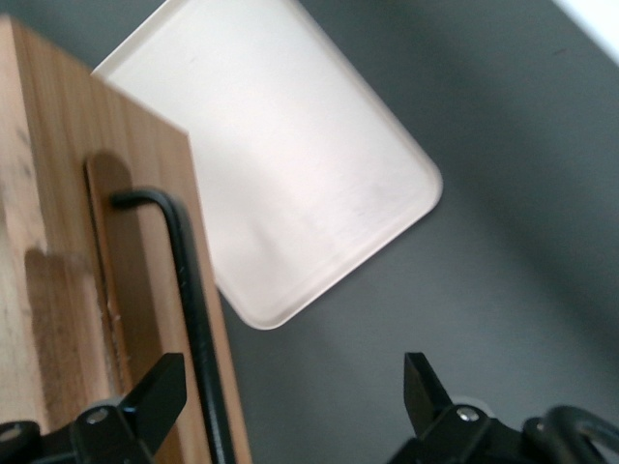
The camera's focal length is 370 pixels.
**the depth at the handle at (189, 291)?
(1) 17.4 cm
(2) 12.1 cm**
1

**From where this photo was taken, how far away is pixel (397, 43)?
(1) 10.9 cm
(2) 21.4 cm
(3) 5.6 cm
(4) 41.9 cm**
4

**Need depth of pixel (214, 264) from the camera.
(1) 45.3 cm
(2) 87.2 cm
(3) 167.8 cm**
1

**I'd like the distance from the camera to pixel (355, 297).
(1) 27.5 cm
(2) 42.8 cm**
2

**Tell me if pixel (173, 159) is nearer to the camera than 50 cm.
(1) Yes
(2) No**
1

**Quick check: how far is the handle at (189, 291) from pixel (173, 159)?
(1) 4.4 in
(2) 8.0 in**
1

